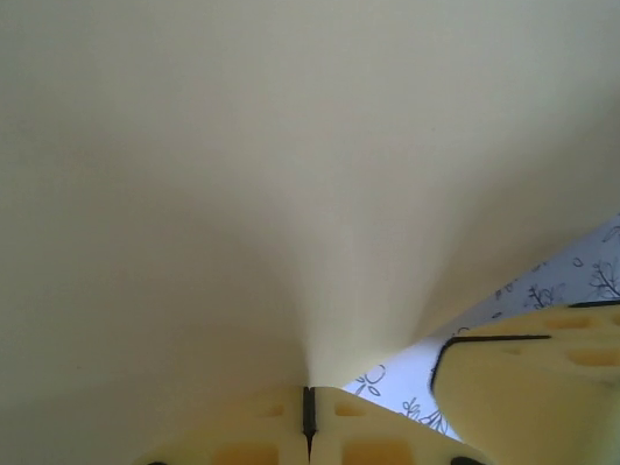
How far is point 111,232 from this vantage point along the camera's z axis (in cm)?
7.3

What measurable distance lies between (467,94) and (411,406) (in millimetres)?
81

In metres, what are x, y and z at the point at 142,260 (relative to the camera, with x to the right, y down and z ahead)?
(-0.028, 0.005, 0.076)

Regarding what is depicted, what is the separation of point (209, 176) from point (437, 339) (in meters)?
0.078

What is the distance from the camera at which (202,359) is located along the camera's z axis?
0.085 m

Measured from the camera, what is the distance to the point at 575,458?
7.3 centimetres

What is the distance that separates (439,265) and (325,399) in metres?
0.048

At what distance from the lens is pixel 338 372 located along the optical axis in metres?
0.105

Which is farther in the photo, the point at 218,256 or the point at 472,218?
the point at 472,218

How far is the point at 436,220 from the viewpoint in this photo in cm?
10.9

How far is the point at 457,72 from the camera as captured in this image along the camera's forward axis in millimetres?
103

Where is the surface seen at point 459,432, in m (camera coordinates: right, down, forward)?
(0.032, 0.042, 0.095)

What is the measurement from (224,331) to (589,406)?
0.063 metres

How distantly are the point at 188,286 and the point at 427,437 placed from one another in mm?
47

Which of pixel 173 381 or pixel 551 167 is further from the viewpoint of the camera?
pixel 551 167

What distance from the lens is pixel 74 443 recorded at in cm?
7.7

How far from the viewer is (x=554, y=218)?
136 millimetres

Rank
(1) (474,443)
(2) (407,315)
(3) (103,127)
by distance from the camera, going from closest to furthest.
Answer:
(3) (103,127) < (1) (474,443) < (2) (407,315)

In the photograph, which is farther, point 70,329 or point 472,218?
point 472,218

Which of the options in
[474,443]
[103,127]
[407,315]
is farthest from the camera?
[407,315]

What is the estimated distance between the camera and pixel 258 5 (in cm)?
7.9

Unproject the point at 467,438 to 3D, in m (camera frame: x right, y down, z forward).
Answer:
(0.033, 0.043, 0.093)

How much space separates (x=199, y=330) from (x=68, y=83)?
0.047m
